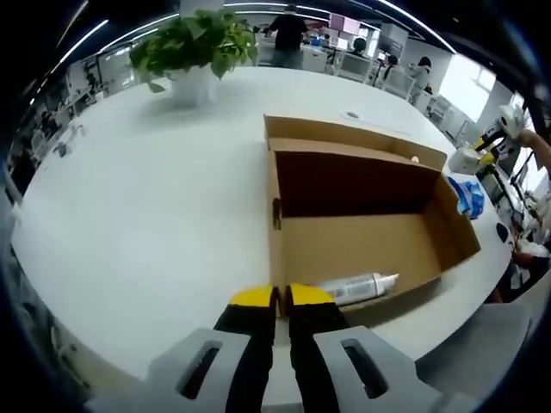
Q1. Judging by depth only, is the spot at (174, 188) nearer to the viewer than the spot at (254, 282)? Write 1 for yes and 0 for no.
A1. 0

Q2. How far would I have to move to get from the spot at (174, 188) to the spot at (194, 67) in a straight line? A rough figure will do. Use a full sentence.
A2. The spot at (174, 188) and the spot at (194, 67) sit about 13 inches from each other.

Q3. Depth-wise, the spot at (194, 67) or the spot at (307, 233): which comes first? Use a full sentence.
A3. Comparing the spot at (194, 67) and the spot at (307, 233), the smaller distance from the camera belongs to the spot at (307, 233).

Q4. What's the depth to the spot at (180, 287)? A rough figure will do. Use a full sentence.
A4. The camera sees the spot at (180, 287) at a depth of 7 inches.

